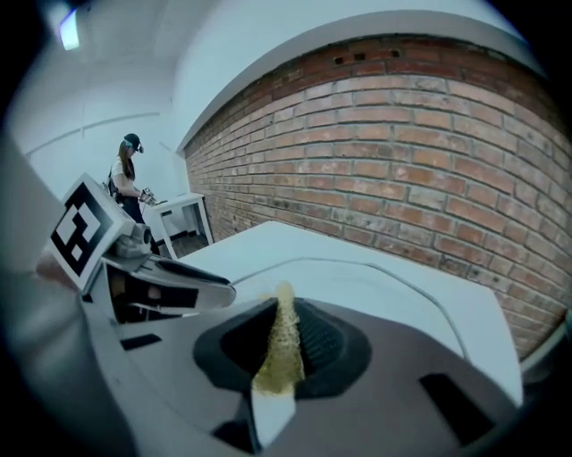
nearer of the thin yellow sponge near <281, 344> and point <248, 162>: thin yellow sponge near <281, 344>
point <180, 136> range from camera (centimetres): 105.3
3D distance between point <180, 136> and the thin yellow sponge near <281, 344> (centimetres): 186.7
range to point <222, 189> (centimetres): 102.0
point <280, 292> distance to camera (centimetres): 11.7
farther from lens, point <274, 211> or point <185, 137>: point <185, 137>
